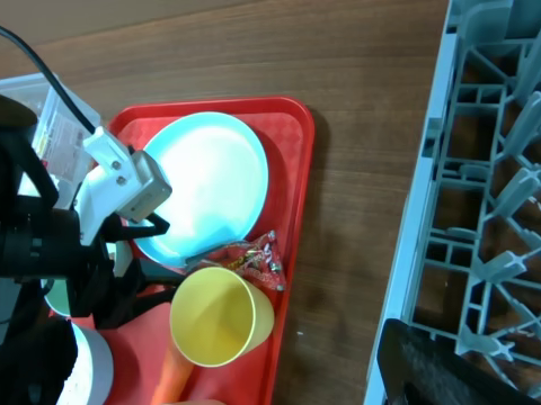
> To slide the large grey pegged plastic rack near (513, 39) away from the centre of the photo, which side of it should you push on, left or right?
left
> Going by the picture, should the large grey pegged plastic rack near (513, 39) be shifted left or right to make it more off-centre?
right
